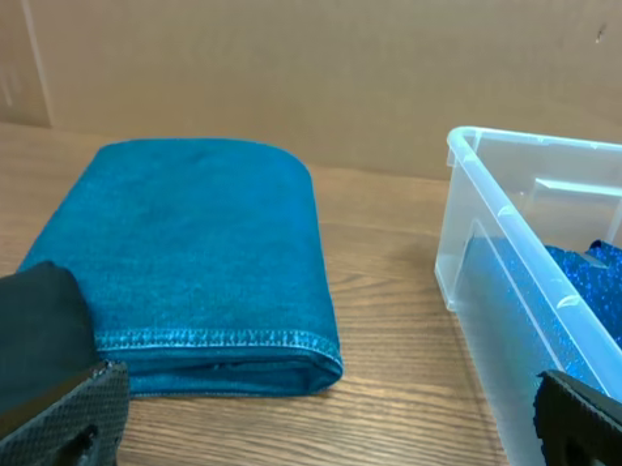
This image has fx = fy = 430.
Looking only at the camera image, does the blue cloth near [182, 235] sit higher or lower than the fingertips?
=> higher
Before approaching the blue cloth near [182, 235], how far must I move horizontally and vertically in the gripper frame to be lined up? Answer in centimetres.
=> 11.3 cm to the left / 6.8 cm down
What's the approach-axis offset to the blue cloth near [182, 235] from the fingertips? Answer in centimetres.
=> 21.6 cm
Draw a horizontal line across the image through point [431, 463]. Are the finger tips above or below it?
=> above
